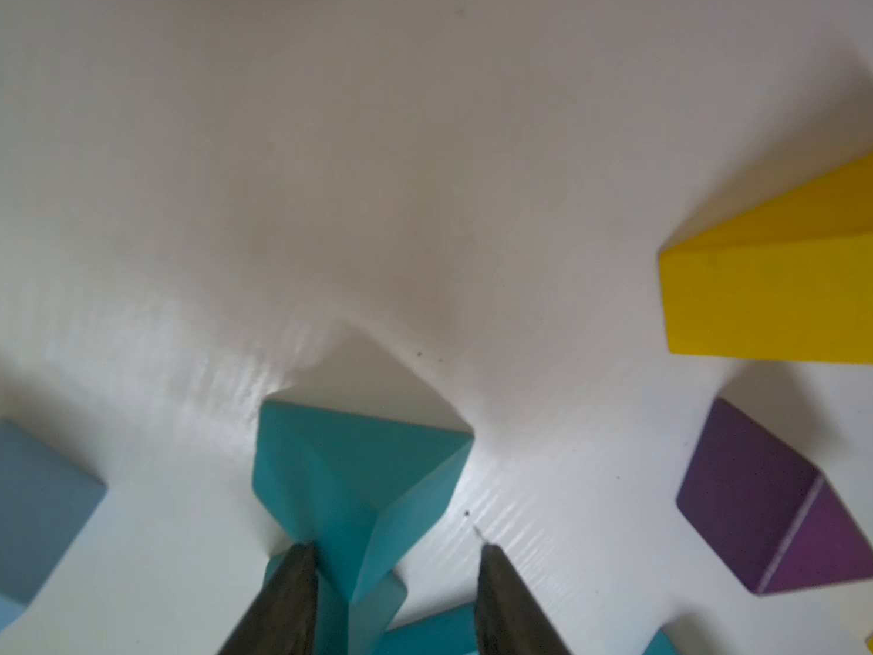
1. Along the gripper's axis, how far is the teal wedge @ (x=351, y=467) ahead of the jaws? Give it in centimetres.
0.5 centimeters
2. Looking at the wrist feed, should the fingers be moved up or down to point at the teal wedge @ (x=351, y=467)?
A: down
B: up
B
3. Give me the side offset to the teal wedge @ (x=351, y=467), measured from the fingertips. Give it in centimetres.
left 1.0 centimeters
